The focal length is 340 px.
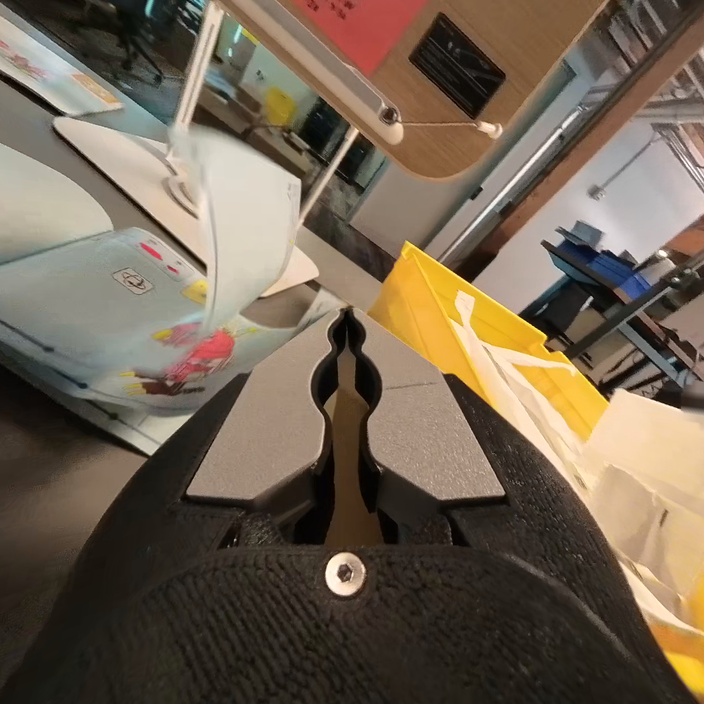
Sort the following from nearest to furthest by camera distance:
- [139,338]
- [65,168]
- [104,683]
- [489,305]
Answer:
[104,683], [139,338], [65,168], [489,305]

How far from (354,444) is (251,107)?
10.358ft

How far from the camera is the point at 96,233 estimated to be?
19.7 centimetres

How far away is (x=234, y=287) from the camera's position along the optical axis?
0.13 metres

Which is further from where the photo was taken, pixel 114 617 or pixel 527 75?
pixel 527 75

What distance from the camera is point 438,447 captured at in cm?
7.5

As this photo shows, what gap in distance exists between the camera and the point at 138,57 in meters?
3.18

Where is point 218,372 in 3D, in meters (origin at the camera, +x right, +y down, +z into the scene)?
(-0.076, 0.012, 0.190)

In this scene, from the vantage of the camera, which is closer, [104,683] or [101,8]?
[104,683]

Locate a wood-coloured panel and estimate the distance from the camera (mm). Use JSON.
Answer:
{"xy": [524, 33], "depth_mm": 252}

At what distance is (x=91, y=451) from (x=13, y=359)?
45 millimetres

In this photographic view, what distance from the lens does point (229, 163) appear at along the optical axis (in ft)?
0.36

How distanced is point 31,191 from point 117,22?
14.999ft

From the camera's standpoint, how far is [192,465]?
71 mm

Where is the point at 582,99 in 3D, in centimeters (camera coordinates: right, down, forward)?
(233.8, -256.8, 334.6)

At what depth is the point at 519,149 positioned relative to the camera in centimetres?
342.3

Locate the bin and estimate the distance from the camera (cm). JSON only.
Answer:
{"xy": [424, 322], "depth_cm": 23.1}

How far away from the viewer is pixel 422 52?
0.828 ft
